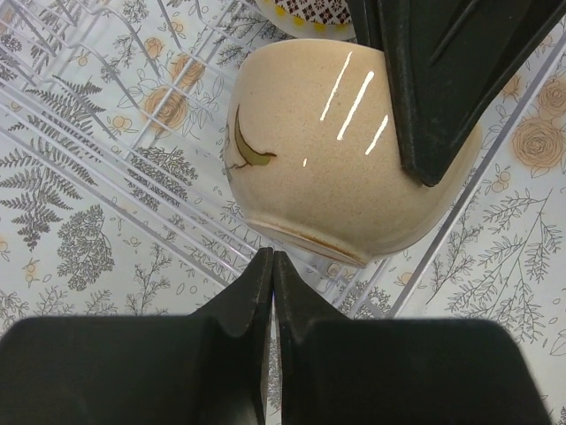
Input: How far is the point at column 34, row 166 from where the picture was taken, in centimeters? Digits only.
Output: 30.8
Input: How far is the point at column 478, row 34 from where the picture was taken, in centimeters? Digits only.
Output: 10.7
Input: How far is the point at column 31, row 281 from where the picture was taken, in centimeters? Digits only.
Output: 30.2
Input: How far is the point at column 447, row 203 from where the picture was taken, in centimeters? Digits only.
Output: 13.2
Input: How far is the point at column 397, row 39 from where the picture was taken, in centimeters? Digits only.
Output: 10.2
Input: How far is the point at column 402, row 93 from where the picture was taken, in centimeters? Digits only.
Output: 10.6
